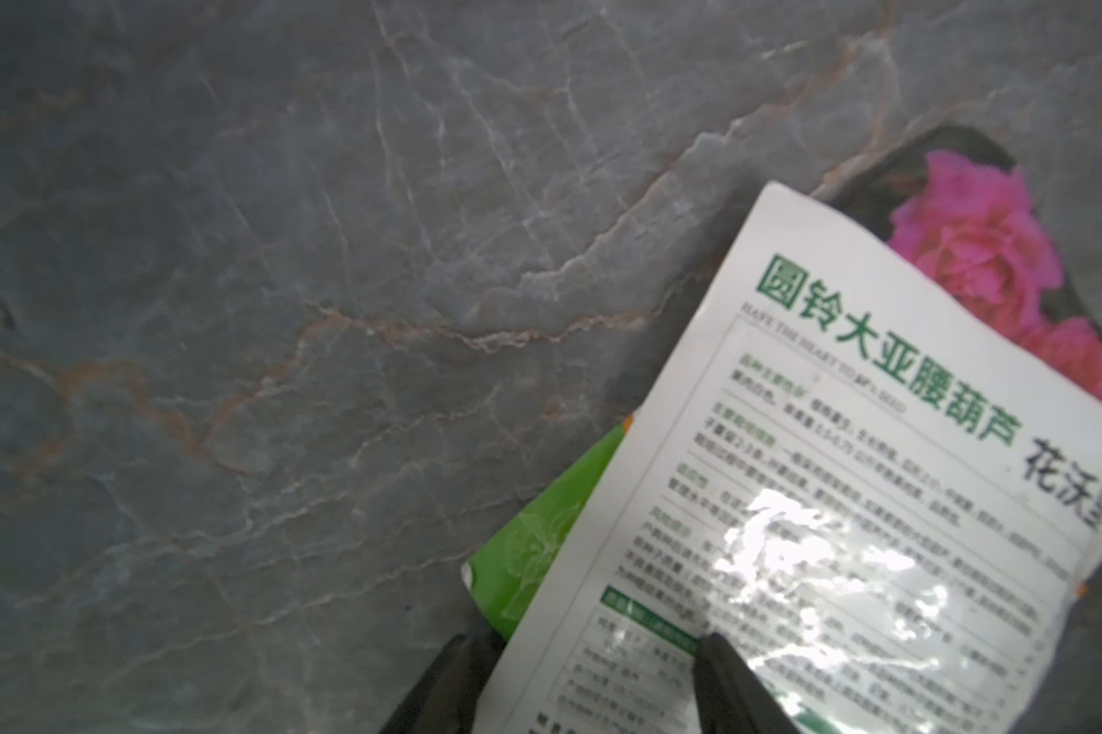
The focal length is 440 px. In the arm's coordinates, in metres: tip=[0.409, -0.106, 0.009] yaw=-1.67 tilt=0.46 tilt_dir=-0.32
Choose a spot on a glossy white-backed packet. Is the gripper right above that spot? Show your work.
Glossy white-backed packet: at (845, 546)
Going straight down, the gripper lands at: (584, 648)
Error right in the picture ≈ 0.049 m
Error up in the picture ≈ 0.024 m
Picture right, in the arm's axes = (cos(yaw), sin(yaw)) = (cos(-1.67), sin(-1.67)) = (-0.099, -0.995)
Picture up, in the arm's axes = (-sin(yaw), cos(yaw)) = (0.995, -0.099)
Move = error right × picture right + error up × picture up = 0.049 × (-0.099, -0.995) + 0.024 × (0.995, -0.099) = (0.019, -0.051) m
New position = tip + move = (0.409, -0.106) + (0.019, -0.051) = (0.428, -0.157) m
Distance to move = √(0.019² + (-0.051)²) = 0.054 m
Lined up (within 0.02 m)? 0.054 ≥ 0.02, so no
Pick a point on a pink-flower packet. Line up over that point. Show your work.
Pink-flower packet: at (983, 239)
Going straight down, the gripper lands at: (584, 648)
Error right in the picture ≈ 0.086 m
Error up in the picture ≈ 0.083 m
Picture right, in the arm's axes = (cos(yaw), sin(yaw)) = (cos(-1.67), sin(-1.67)) = (-0.099, -0.995)
Picture up, in the arm's axes = (-sin(yaw), cos(yaw)) = (0.995, -0.099)
Move = error right × picture right + error up × picture up = 0.086 × (-0.099, -0.995) + 0.083 × (0.995, -0.099) = (0.074, -0.094) m
New position = tip + move = (0.409, -0.106) + (0.074, -0.094) = (0.483, -0.200) m
Distance to move = √(0.074² + (-0.094)²) = 0.120 m
Lined up before the move (within 0.02 m)? 0.120 ≥ 0.02, so no
